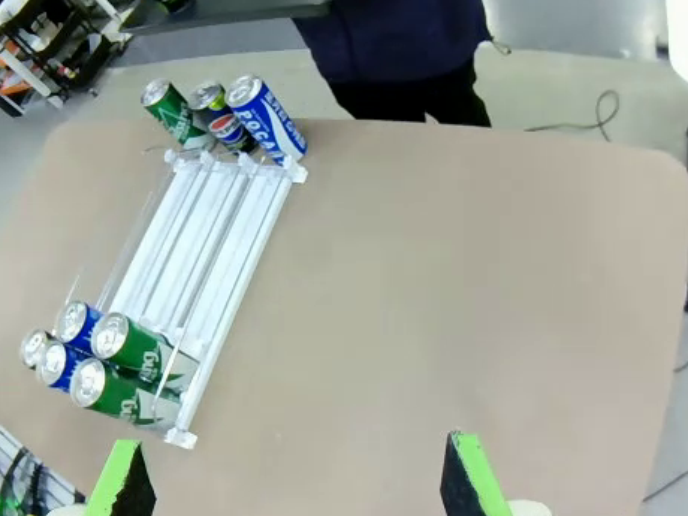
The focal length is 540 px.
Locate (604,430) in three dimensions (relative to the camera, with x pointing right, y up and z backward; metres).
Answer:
(0.240, -0.154, -0.439)

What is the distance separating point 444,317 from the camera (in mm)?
549

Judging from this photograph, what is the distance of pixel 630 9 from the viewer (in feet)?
5.72

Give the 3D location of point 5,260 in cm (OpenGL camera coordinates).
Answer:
(-66.1, -0.1, -92.0)

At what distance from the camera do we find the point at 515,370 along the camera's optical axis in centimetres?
49.7

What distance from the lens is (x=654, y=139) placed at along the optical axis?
4.900 feet

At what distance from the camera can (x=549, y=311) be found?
509mm

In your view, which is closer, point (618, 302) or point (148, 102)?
point (618, 302)

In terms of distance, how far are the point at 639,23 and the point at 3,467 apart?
235.8cm

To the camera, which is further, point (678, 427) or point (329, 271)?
point (678, 427)

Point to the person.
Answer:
(428, 11)

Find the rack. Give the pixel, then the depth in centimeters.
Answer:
[202,255], 70.3 centimeters

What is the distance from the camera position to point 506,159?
1.979 feet

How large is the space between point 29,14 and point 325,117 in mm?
1922

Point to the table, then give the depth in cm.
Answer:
(459, 292), 55.5 cm

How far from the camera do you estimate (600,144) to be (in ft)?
1.86

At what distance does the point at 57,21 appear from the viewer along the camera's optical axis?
2.76 m

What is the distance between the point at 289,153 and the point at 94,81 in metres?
2.80

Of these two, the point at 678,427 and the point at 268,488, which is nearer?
the point at 268,488

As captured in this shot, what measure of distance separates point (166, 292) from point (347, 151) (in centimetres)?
30.4
